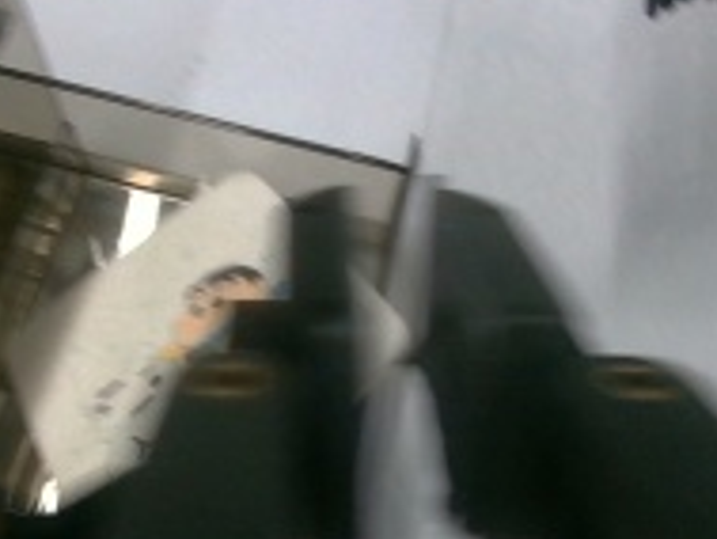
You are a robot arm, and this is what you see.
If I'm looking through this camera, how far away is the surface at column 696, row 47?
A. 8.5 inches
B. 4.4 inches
A
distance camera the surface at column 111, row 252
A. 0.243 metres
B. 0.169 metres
B
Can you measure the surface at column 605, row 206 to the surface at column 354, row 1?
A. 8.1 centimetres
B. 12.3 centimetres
A
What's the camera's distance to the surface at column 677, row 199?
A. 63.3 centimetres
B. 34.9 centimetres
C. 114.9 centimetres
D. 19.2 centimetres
D
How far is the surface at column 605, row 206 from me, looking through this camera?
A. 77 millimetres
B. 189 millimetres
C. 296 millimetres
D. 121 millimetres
B
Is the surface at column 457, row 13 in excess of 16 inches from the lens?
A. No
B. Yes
A
